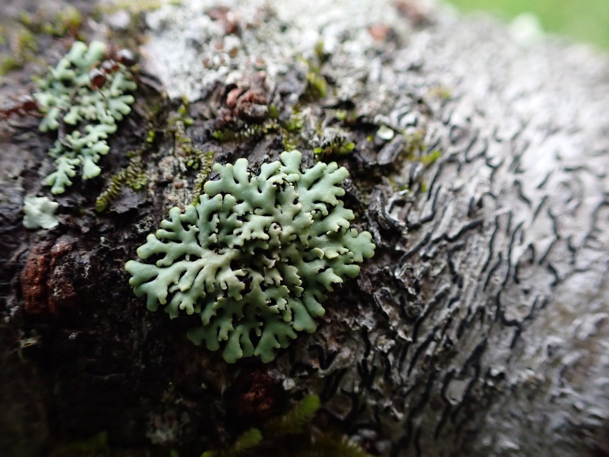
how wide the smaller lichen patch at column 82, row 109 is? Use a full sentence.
The breadth of the smaller lichen patch at column 82, row 109 is about 0.9 cm.
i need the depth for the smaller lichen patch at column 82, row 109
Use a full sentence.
The estimated depth of the smaller lichen patch at column 82, row 109 from the camera is 5.4 cm.
